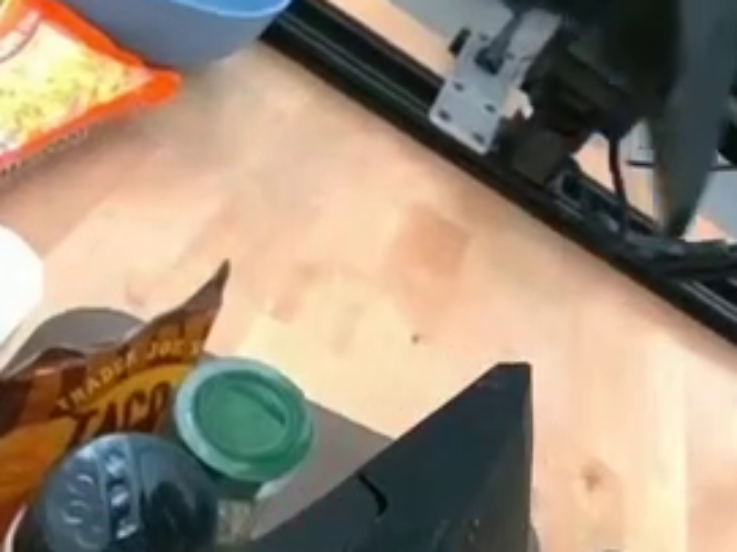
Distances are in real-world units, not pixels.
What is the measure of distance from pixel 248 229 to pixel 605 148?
391 mm

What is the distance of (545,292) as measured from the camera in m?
0.60

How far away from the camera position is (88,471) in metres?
0.24

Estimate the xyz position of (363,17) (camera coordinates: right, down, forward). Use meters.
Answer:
(-0.002, -0.214, 0.740)

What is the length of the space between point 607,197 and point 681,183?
0.55 metres

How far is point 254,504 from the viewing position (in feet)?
0.90

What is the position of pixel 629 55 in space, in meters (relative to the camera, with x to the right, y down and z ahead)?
(0.065, -0.055, 0.211)

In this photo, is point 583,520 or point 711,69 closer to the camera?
point 711,69

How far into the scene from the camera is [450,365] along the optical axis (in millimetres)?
512

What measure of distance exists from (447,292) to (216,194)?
0.483ft

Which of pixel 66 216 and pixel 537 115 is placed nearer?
pixel 66 216

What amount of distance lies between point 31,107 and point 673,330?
1.483 feet

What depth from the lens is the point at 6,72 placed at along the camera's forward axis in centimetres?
45.2

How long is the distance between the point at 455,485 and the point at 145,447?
0.20 m

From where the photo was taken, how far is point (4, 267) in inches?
12.99

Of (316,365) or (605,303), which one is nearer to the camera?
(316,365)

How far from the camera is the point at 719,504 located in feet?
1.77

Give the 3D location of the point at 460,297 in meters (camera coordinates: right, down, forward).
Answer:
(0.059, 0.014, 0.559)

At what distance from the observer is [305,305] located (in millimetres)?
492

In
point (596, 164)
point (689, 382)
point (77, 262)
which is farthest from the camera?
point (596, 164)

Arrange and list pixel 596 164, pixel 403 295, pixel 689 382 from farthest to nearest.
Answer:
pixel 596 164, pixel 689 382, pixel 403 295

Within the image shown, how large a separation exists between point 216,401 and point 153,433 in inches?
0.78

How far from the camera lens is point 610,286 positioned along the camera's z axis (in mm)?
650
